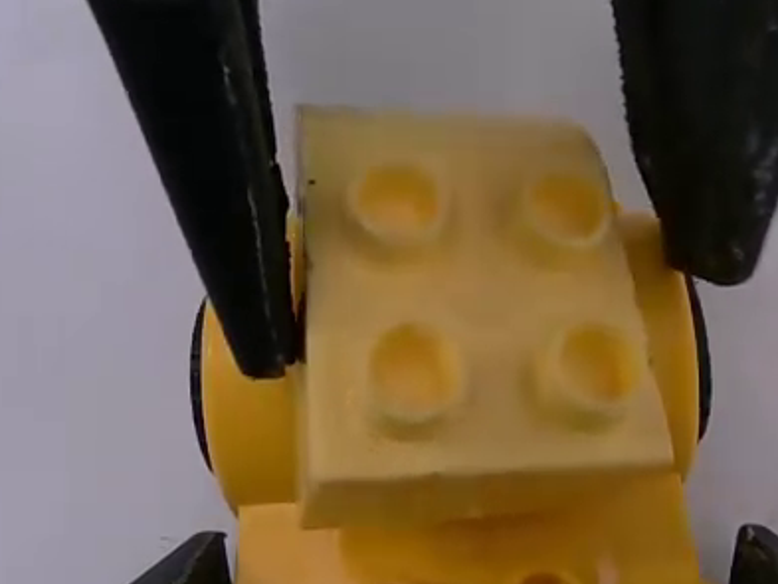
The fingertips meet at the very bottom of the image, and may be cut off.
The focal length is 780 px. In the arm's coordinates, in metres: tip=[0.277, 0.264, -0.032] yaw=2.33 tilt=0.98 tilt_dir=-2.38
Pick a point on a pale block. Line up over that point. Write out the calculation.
Pale block: pixel (460, 292)
Spot straight below the gripper: (485, 575)
Offset right in the image: about -0.002 m
Offset up in the image: about 0.020 m
Image right, in the arm's axes = (cos(yaw), sin(yaw)) = (cos(2.33), sin(2.33)) = (-0.688, 0.725)
Image up, in the arm's axes = (-sin(yaw), cos(yaw)) = (-0.725, -0.688)
Move = offset right * image right + offset up * image up = -0.002 * (-0.688, 0.725) + 0.020 * (-0.725, -0.688) = (-0.013, -0.015) m
Target = tip + move = (0.277, 0.264) + (-0.013, -0.015) = (0.264, 0.249) m
Distance to move = sqrt((-0.013)^2 + (-0.015)^2) = 0.01985 m
Lined up before moving (within 0.02 m)? 0.01985 < 0.02, so yes
